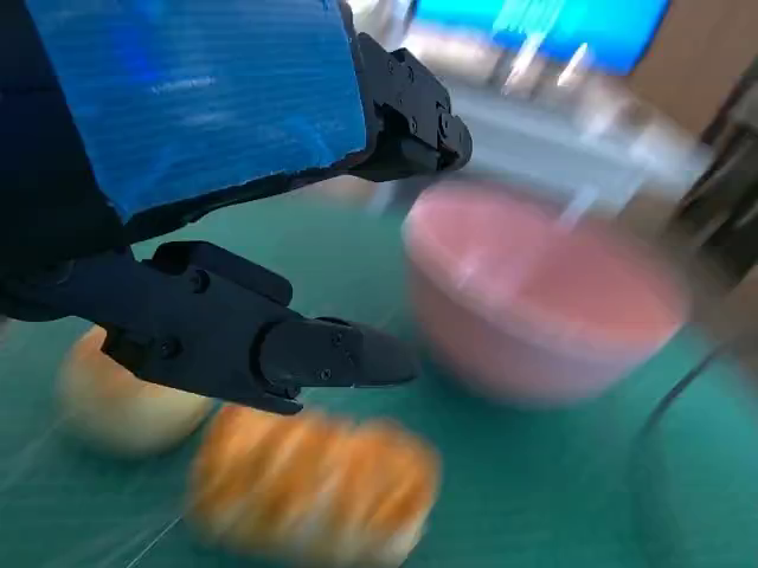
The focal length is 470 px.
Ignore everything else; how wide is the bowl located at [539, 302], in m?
I'd put it at 0.154 meters.
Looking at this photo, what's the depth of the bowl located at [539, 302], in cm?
It's 40.2 centimeters away.
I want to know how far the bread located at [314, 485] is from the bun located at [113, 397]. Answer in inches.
Around 4.1 inches, point to point.
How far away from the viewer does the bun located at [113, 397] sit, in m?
Roughly 0.212 meters.
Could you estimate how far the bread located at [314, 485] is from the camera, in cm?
Its depth is about 19.0 centimeters.
